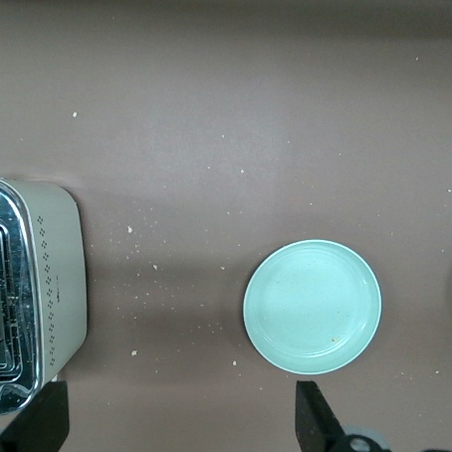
Turning the picture 90 degrees clockwise into portrait, which half would hold the mint-green plate at (314, 294), the top or bottom? Answer in JSON.

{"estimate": "bottom"}

Which way should the toaster slide to reach the nearer side edge of the photo, left or right? Answer in JSON.

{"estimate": "left"}

